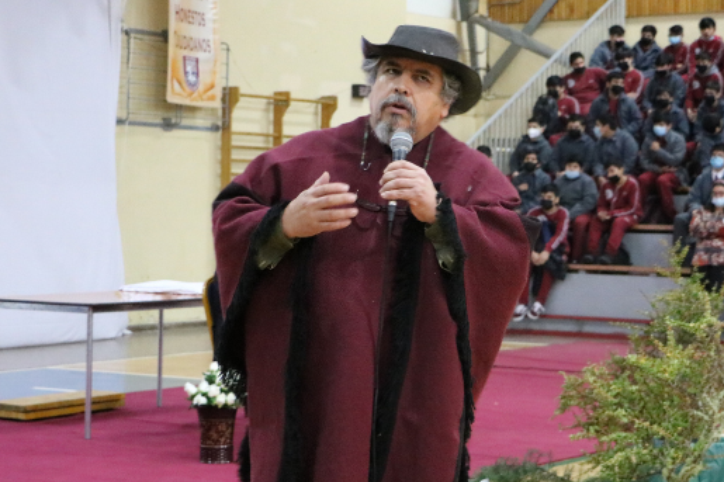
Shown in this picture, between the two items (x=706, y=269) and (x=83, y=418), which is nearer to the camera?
(x=83, y=418)

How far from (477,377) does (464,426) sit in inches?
4.8

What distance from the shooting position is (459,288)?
2.57 metres

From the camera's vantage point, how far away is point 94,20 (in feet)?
35.6

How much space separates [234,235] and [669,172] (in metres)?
10.5

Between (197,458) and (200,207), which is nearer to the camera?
(197,458)

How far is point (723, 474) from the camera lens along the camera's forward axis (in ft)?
13.0

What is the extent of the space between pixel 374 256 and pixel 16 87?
826 centimetres

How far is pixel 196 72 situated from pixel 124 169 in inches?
45.8

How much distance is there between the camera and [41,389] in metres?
7.71

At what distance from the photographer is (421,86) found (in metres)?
2.65

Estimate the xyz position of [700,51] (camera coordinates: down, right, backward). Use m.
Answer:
(-2.14, 3.83, -13.67)

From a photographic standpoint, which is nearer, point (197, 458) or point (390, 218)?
point (390, 218)

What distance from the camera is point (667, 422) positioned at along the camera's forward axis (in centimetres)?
349

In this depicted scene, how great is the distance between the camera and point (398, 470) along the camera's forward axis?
256 centimetres

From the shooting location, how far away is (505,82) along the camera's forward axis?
1677 cm

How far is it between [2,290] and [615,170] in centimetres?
604

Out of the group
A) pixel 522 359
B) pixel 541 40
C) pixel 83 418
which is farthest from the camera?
pixel 541 40

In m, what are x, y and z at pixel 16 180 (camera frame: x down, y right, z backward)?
(-0.50, -2.84, -10.22)

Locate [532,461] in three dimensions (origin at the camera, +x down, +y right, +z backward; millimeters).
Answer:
(873, 673, -4864)

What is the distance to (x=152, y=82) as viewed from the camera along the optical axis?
465 inches

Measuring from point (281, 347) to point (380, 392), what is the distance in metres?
0.22

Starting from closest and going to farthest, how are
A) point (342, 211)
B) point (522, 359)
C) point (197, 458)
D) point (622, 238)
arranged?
point (342, 211) < point (197, 458) < point (522, 359) < point (622, 238)
